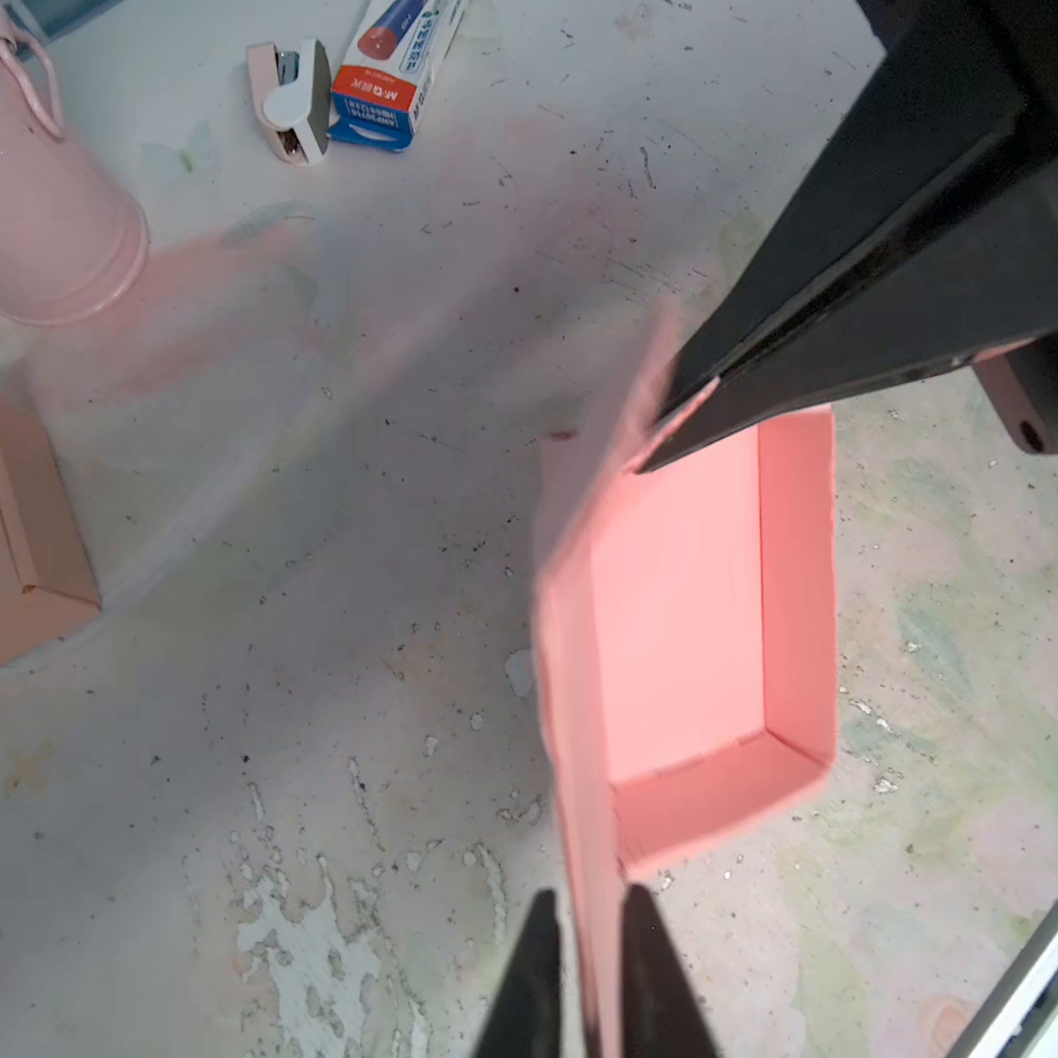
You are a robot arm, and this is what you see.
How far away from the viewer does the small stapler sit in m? approx. 0.345 m
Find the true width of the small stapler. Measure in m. approx. 0.042 m
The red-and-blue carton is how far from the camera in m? approx. 0.365 m
